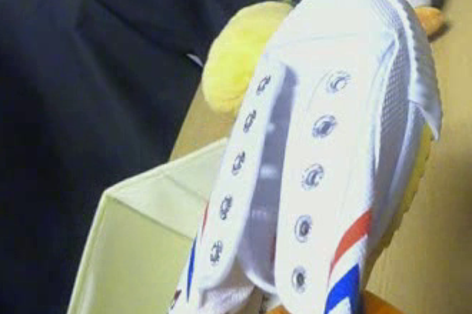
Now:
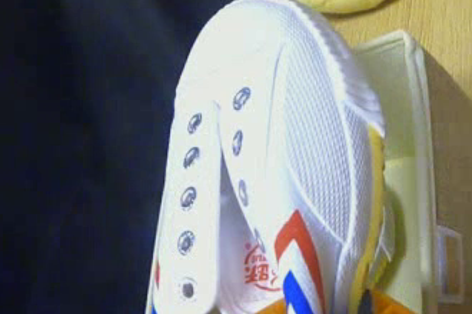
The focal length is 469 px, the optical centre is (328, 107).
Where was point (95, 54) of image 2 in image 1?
[71, 142]
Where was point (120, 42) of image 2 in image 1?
[94, 132]
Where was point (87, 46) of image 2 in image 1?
[65, 134]
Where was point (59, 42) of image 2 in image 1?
[39, 129]
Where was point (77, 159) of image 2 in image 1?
[52, 233]
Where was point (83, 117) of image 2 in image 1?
[58, 197]
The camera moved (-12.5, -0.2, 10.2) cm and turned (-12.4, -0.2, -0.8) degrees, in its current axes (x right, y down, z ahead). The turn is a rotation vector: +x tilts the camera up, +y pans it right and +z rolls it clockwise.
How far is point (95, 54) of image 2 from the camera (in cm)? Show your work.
Match in image 1: (71, 142)
Lens distortion: too large to triangulate
Estimated depth ≈ 101.9 cm
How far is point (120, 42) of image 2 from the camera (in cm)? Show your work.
Match in image 1: (94, 132)
Lens distortion: too large to triangulate
Estimated depth ≈ 103.6 cm
